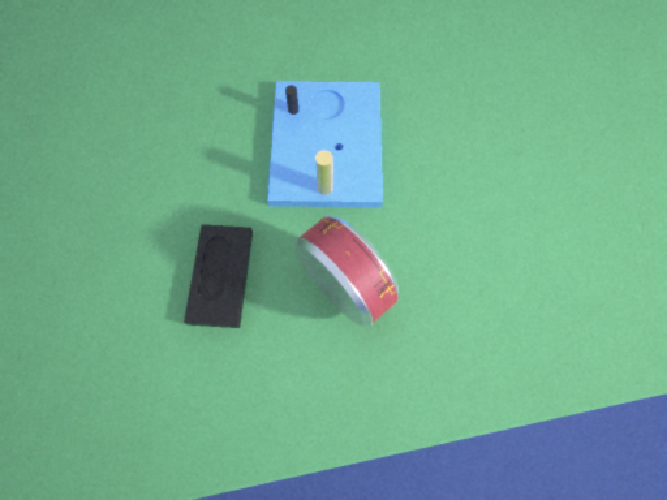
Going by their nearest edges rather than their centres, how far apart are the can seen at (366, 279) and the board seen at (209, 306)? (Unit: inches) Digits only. 2
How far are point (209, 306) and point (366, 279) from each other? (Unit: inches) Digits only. 6
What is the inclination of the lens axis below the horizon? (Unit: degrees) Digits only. 69
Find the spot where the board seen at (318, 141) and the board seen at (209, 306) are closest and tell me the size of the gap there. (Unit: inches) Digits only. 1
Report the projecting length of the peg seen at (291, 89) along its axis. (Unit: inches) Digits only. 1
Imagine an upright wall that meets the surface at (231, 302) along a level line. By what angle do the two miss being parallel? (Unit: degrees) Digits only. 90
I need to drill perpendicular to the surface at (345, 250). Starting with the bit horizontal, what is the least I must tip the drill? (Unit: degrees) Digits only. 88
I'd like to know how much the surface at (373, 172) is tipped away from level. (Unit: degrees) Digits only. 0
